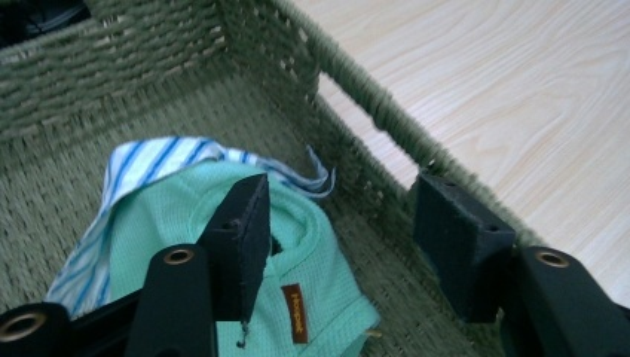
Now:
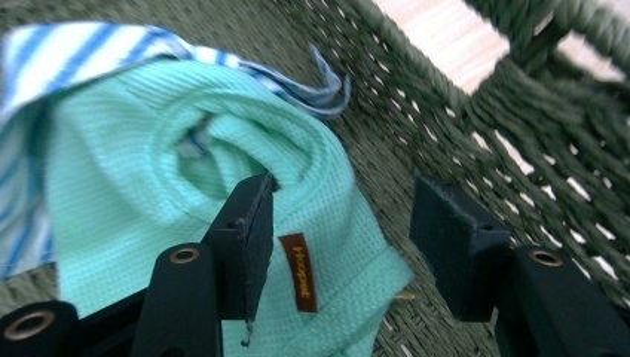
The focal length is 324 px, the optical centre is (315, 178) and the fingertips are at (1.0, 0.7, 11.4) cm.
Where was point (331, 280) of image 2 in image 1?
[319, 319]
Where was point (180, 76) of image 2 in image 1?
[218, 172]
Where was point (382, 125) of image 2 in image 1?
[359, 203]
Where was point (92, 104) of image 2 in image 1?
[161, 191]
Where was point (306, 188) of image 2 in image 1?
[302, 250]
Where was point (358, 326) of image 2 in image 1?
[338, 355]
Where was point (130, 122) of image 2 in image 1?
[181, 202]
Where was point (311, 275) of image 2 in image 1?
[304, 316]
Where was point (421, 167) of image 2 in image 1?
[388, 235]
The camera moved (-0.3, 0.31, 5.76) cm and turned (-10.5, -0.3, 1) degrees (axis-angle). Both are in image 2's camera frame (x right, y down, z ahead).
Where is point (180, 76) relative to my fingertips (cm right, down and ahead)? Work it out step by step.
Same point in image 1: (218, 172)
Lens distortion: small
Without the rotation = (218, 172) rotated by (10.5, 0.3, -1) degrees = (217, 114)
Shift in y = 114 - 76 = 38 px
Pixels from centre = 114 - 178 = -64 px
Depth = (focal length · move down - pixels from centre · move ahead) / shift = (324 · 0.31 - (-64) · 5.76) / 38 = (100.44 - (-368.64)) / 38 = 469.08 / 38 = 12.3 cm
Right of the camera = (x - centre x) · depth / focal length = (180 - 315) · 12.3 / 324 = -5.1 cm
Down from the camera = (y - centre y) · depth / focal length = (76 - 178) · 12.3 / 324 = -3.9 cm
From the fingertips = (right, down, depth) - fingertips = (-5.1, -3.9, 12.3) - (1.0, 0.7, 11.4) = (-6.1, -4.6, 0.9) cm
Between the fingers? no
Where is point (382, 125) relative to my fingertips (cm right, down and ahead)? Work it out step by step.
Same point in image 1: (359, 203)
Lens distortion: small
Without the rotation = (359, 203) rotated by (10.5, 0.3, -1) degrees = (361, 143)
Shift in x = 361 - 382 = -21 px
Pixels from centre = 361 - 315 = 46 px
Depth = (focal length · move right - pixels from centre · move ahead) / shift = (324 · (-0.3) - 46 · 5.76) / (-21) = (-97.2 - 264.96) / (-21) = -362.16 / (-21) = 17.2 cm
Right of the camera = (x - centre x) · depth / focal length = (382 - 315) · 17.2 / 324 = 3.6 cm
Down from the camera = (y - centre y) · depth / focal length = (125 - 178) · 17.2 / 324 = -2.8 cm
From the fingertips = (right, down, depth) - fingertips = (3.6, -2.8, 17.2) - (1.0, 0.7, 11.4) = (2.6, -3.5, 5.8) cm
Between the fingers? no
